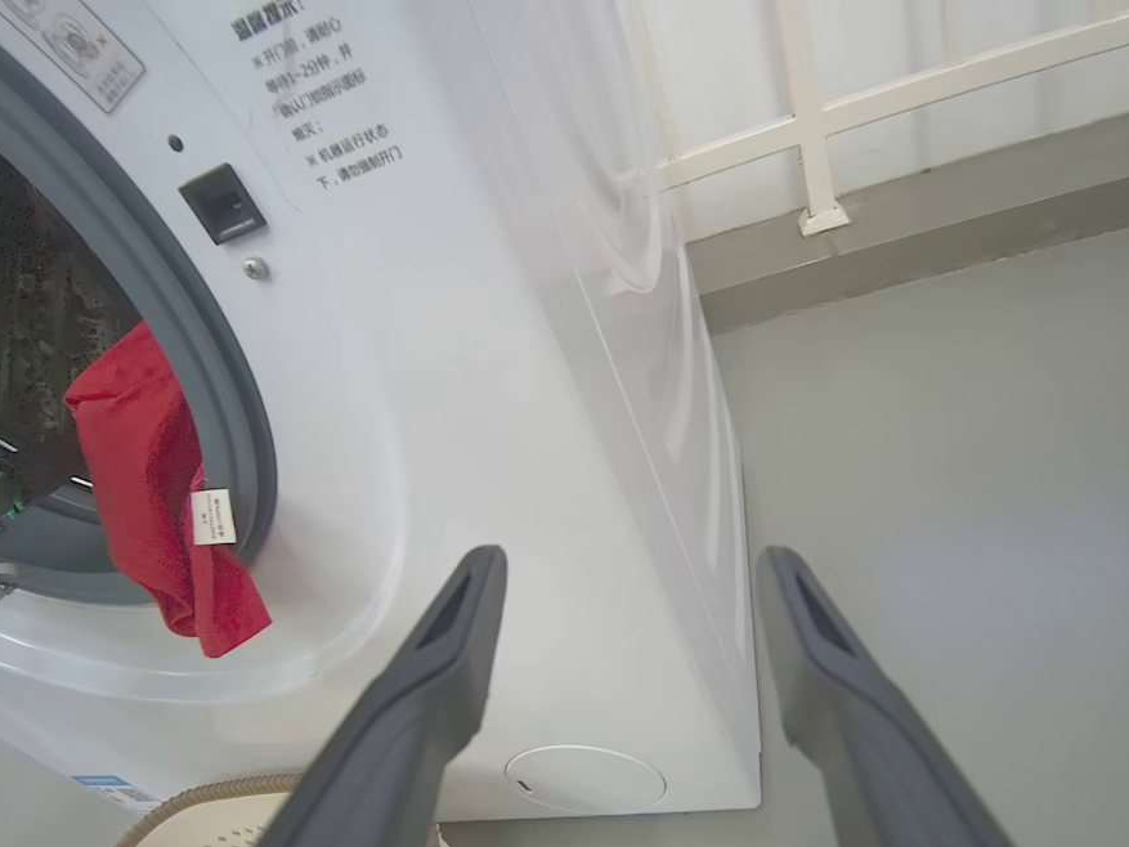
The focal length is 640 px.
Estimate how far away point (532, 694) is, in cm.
32.0
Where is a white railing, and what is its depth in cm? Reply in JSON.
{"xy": [816, 117], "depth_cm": 75.0}
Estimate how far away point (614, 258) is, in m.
0.278
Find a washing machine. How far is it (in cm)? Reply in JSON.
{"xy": [458, 386], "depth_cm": 20.5}
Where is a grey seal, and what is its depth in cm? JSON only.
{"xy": [238, 426], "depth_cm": 24.6}
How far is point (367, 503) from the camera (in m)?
0.263
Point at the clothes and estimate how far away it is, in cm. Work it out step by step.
Location: (153, 501)
Edge pixels: (102, 356), (218, 657)
Apparent size = √((218 − 102)² + (657 − 356)²) = 323 px
Actual size ≈ 14.8 cm
Depth = focal length × actual size / apparent size = 640 × 14.8 / 323 = 29.3 cm
